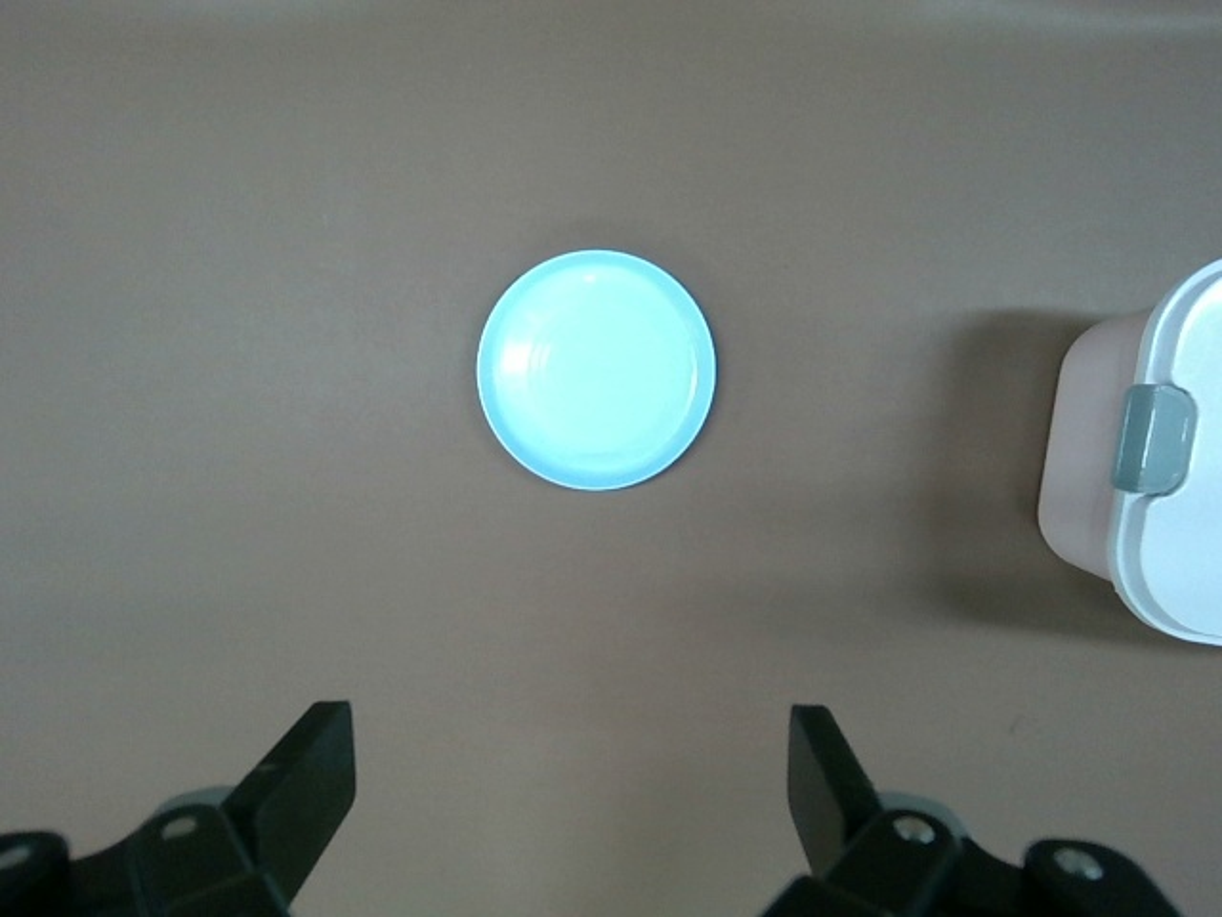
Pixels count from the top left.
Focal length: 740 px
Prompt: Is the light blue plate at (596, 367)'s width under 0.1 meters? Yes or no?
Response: No.

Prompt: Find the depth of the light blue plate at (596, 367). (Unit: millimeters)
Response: 589

